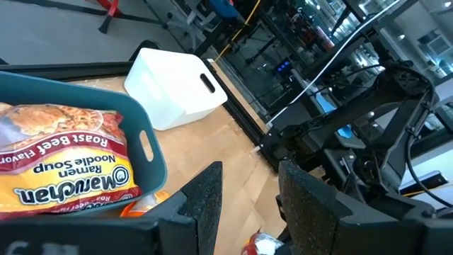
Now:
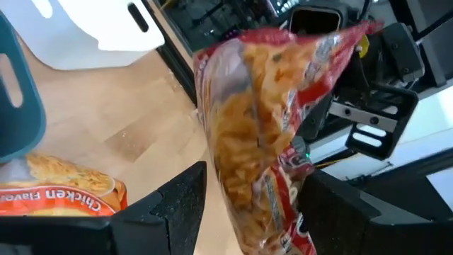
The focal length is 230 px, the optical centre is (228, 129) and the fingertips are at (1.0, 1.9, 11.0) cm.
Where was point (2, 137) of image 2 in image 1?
[143, 180]
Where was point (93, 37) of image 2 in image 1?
[182, 109]
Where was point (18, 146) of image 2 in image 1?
[153, 186]
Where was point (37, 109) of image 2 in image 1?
[162, 163]
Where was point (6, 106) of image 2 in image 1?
[144, 161]
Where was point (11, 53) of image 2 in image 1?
[147, 129]
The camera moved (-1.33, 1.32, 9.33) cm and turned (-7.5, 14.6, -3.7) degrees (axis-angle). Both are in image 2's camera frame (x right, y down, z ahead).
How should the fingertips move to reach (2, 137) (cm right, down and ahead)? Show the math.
Match in image 1: (143, 180)
Lens distortion: small
Corrected for the turn = (143, 180) rotated by (7.5, -14.6, 3.7) degrees = (68, 146)
Parallax in x = 68 - 2 = 66 px
Pixels from centre = 68 - 228 = -160 px
Depth = (focal length * move right - pixels from centre * move ahead) / parallax = (230 * (-1.33) - (-160) * 9.33) / 66 = (-305.9 - (-1492.8)) / 66 = 1186.9 / 66 = 18.0 cm
Right of the camera: about -17.9 cm
Down from the camera: about 0.6 cm
Offset = (right, down, depth) - fingertips = (-17.9, 0.6, 18.0) - (1.0, 1.9, 11.0) = (-18.9, -1.3, 7.0) cm
Between the fingers? no
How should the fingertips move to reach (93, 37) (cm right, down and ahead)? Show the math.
Match in image 1: (182, 109)
Lens distortion: small
Corrected for the turn = (182, 109) rotated by (7.5, -14.6, 3.7) degrees = (117, 69)
Parallax in y = 69 - 37 = 32 px
Pixels from centre = 69 - 129 = -60 px
Depth = (focal length * move down - pixels from centre * move ahead) / parallax = (230 * 1.32 - (-60) * 9.33) / 32 = (303.6 - (-559.8)) / 32 = 863.4 / 32 = 27.0 cm
Right of the camera: about -16.1 cm
Down from the camera: about -11.0 cm
Offset = (right, down, depth) - fingertips = (-16.1, -11.0, 27.0) - (1.0, 1.9, 11.0) = (-17.1, -12.9, 16.0) cm
Between the fingers? no
